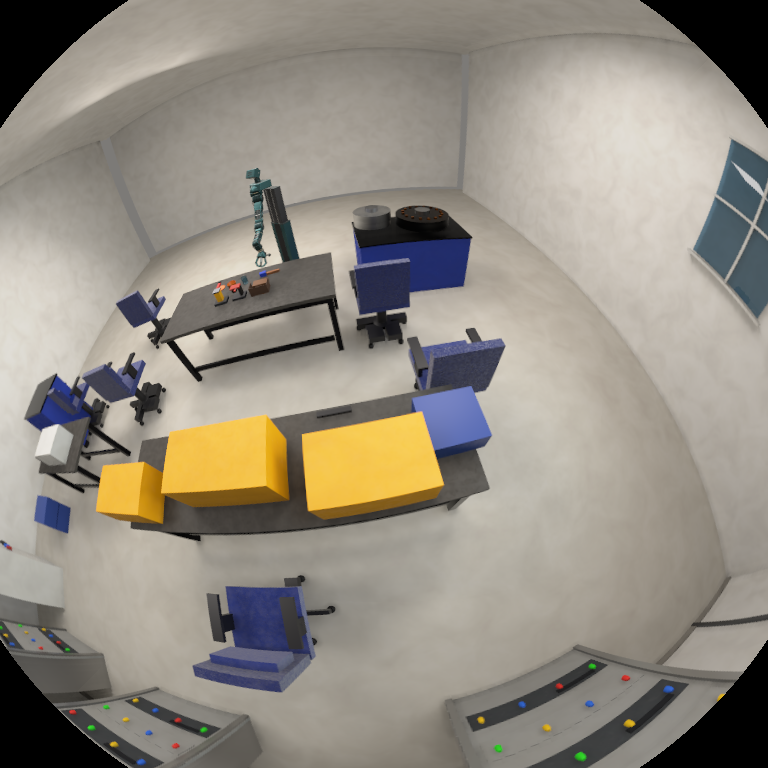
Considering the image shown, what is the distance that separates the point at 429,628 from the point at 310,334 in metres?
2.940

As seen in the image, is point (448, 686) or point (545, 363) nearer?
point (448, 686)

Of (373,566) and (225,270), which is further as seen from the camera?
(225,270)

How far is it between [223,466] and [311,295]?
5.221 feet

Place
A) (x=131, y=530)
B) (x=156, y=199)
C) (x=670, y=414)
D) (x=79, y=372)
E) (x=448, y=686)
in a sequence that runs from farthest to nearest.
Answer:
(x=156, y=199), (x=79, y=372), (x=670, y=414), (x=131, y=530), (x=448, y=686)

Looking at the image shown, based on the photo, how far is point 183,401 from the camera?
98.99 inches

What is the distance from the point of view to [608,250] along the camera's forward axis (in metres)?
2.588

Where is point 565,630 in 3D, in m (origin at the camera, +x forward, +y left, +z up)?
(1.151, -1.345, -1.827)

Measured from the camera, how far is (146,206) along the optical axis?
4.550 m

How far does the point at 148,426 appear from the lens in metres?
2.336

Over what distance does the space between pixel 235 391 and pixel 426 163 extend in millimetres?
7329

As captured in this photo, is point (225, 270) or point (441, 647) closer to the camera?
point (441, 647)

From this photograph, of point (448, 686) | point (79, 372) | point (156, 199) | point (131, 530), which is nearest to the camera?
point (448, 686)

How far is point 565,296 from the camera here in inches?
128.49

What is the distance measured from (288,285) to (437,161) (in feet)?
21.657

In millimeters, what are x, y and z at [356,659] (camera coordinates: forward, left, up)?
(1213, 186, -1864)

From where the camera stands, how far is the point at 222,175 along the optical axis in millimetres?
4838

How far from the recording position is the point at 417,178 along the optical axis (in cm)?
613.8

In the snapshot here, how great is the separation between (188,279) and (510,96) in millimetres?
7114

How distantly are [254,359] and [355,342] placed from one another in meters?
1.127

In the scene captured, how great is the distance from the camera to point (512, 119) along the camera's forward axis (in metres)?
3.103

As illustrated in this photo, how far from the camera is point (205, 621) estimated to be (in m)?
1.282

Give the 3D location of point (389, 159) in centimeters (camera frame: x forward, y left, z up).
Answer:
(558.7, -14.3, 584.1)
